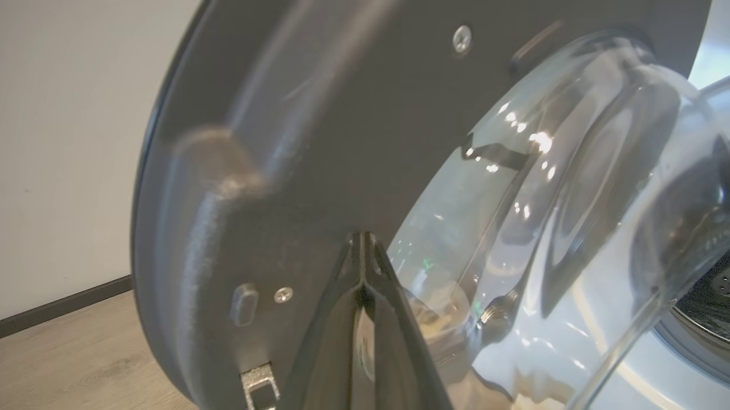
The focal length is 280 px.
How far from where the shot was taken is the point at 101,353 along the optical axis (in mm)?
549

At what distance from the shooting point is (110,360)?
54.3 cm

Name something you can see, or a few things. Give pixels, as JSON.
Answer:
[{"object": "dark skirting", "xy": [63, 308]}]

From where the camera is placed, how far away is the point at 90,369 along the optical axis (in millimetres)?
521

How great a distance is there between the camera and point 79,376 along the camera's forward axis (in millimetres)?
505
